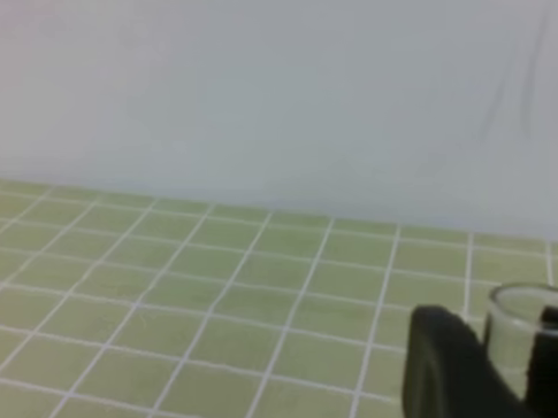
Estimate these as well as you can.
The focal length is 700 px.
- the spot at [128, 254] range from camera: 488 mm
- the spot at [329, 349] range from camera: 391 mm
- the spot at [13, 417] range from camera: 345 mm
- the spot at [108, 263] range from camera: 477 mm
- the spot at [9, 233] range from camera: 518 mm
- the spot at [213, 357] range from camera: 386 mm
